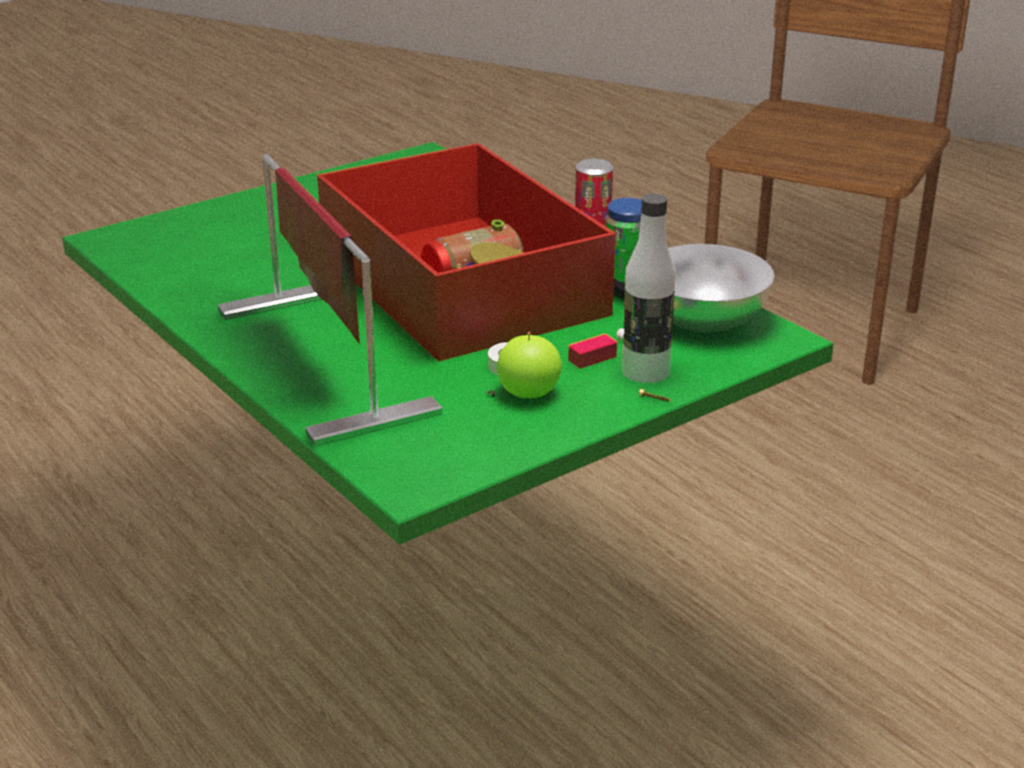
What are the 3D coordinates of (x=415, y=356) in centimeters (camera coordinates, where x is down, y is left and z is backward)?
(-3.5, 12.3, -185.0)

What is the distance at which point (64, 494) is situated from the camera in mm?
2787

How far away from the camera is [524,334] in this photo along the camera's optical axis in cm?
188.6

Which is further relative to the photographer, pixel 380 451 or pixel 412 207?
pixel 412 207

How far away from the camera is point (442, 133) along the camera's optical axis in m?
4.504

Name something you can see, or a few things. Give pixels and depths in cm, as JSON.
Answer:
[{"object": "block", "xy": [592, 351], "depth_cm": 181.8}]

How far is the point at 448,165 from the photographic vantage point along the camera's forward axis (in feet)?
7.087

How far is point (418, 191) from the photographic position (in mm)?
2154

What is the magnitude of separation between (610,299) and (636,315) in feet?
0.607

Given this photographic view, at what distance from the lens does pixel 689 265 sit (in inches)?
77.95

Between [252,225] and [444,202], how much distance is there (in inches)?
11.63

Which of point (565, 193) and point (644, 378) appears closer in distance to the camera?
point (644, 378)

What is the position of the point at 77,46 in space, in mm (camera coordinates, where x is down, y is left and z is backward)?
(-1229, 1583, -5300)

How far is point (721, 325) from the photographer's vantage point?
73.28 inches

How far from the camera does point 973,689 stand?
230.6cm

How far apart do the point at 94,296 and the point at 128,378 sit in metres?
0.439

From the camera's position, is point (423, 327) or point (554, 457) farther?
point (423, 327)

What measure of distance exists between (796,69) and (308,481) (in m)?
2.509
